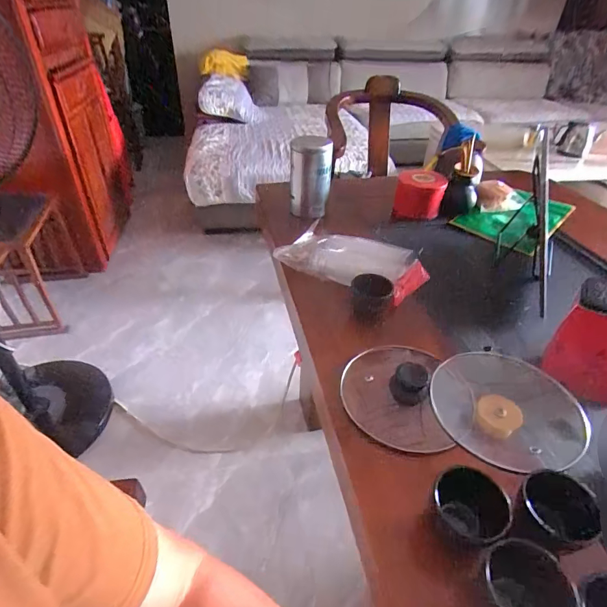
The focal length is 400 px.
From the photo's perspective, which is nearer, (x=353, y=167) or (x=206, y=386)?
(x=206, y=386)

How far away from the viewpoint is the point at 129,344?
1600 mm

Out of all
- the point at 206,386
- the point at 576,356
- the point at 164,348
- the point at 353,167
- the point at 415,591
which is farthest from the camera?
the point at 353,167

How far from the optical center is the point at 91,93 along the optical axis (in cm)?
208.9

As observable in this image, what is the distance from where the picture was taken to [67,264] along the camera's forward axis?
1.90m

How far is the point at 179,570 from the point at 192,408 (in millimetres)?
1086

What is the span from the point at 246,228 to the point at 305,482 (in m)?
1.39

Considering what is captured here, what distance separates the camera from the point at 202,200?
2.18 meters

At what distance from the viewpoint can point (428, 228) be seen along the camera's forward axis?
3.006 feet

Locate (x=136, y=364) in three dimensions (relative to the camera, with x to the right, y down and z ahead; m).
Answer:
(-0.632, 0.230, 1.497)

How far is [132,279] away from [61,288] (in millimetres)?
346

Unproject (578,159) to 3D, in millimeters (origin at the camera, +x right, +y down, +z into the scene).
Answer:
(1608, -843, 2310)

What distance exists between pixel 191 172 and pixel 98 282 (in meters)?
0.75

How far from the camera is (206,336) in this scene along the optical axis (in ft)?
5.38

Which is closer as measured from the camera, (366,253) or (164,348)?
(366,253)

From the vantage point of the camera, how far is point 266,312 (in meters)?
1.76

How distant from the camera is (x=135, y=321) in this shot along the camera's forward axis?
1769 millimetres

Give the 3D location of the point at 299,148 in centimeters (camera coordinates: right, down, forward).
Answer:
(-0.9, -31.9, 81.6)

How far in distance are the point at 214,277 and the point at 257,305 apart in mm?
373

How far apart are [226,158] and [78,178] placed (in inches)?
28.54

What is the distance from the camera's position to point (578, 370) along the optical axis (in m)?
0.50

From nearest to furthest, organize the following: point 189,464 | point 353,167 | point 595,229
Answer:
1. point 595,229
2. point 189,464
3. point 353,167

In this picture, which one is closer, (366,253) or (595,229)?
(366,253)
